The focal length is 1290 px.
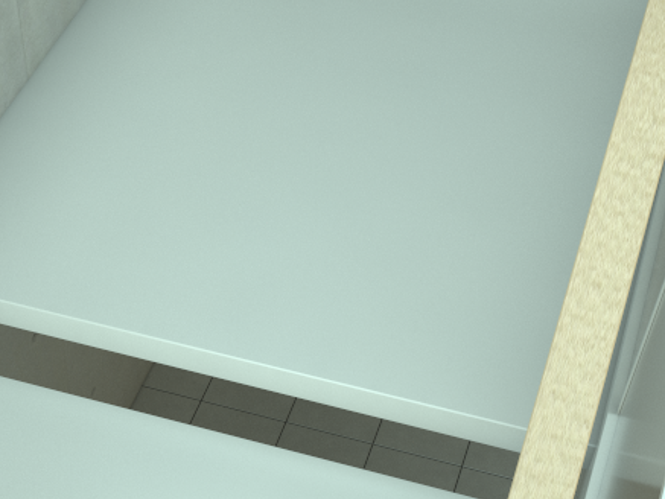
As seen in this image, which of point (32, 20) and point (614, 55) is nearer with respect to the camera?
point (32, 20)

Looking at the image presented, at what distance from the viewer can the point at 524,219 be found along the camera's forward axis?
3031 millimetres

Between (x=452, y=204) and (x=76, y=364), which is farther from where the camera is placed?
(x=76, y=364)

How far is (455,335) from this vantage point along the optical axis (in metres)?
2.73

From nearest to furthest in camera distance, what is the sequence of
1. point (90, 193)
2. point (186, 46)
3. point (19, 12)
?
1. point (90, 193)
2. point (19, 12)
3. point (186, 46)

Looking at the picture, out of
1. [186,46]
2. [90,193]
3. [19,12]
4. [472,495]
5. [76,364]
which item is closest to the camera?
[90,193]

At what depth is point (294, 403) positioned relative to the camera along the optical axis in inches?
186

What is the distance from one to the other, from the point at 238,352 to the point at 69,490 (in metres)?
0.44

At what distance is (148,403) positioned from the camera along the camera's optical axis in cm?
468

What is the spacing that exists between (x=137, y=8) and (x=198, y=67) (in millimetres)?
306

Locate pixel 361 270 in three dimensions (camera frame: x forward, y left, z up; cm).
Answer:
(287, -6, -5)

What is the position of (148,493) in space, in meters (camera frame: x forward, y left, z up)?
(2.55, 0.36, -0.47)

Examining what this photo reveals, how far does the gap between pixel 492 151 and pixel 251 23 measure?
0.76m

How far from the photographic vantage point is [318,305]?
9.12 ft

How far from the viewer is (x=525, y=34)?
3.59 m

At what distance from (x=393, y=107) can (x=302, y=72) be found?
0.26 m

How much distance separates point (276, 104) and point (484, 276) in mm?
746

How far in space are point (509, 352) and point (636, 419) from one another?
66 centimetres

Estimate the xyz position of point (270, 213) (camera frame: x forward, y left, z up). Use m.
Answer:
(3.00, 0.14, 0.07)

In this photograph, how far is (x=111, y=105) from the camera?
3275 millimetres

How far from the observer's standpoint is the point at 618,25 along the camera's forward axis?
12.0ft

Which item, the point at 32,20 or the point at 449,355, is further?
the point at 32,20

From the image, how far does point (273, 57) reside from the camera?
11.4 feet
